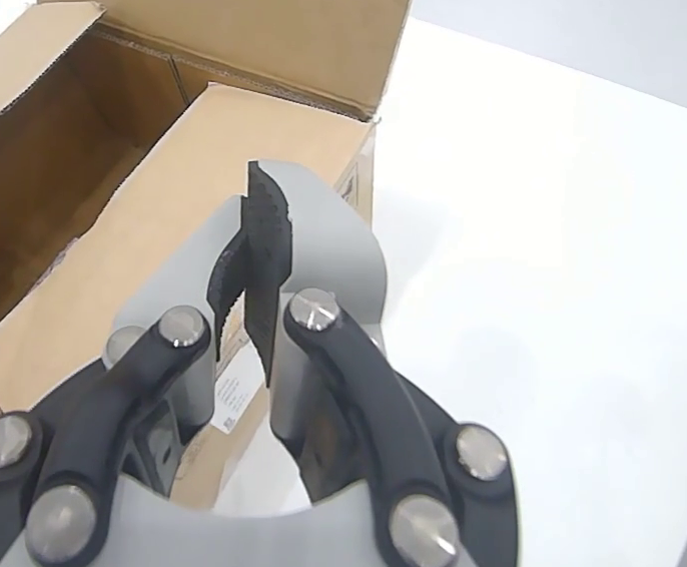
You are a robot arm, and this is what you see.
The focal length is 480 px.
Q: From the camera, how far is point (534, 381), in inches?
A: 14.5 in or so.
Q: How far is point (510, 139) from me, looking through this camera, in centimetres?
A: Maybe 44.1 cm.
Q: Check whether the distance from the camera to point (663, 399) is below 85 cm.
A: yes
